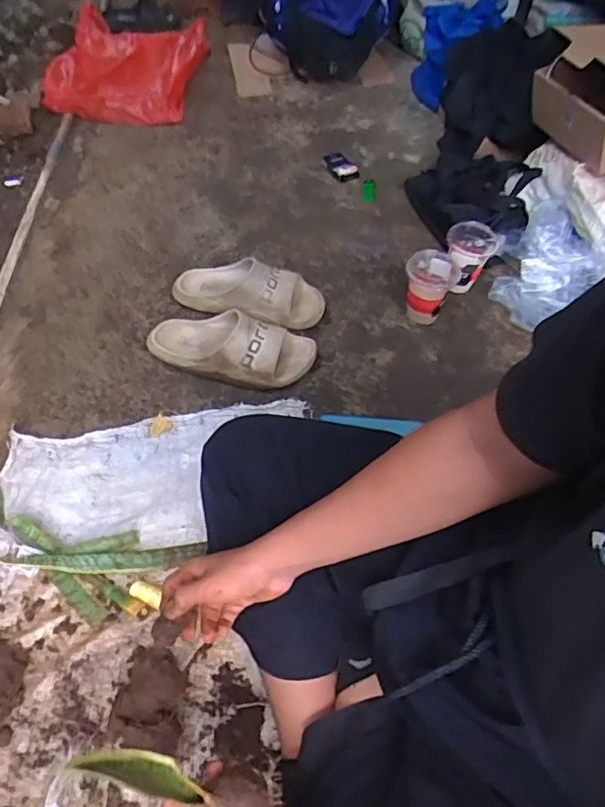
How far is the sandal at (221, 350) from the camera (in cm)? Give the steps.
Endpoints: (156, 325), (312, 367)
Real size ≈ 27.5 cm
Size in the image = √((312 - 156)² + (367 - 325)²) = 162 px
Focal length ≈ 570 px
Distance = focal length × real size / size in the image = 570 × 27.5 / 162 = 96.8 cm
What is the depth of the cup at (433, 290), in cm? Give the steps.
Endpoints: (430, 249), (430, 324)
Real size ≈ 13.7 cm
Size in the image = 324 - 249 = 75 px
Distance = focal length × real size / size in the image = 570 × 13.7 / 75 = 104.1 cm
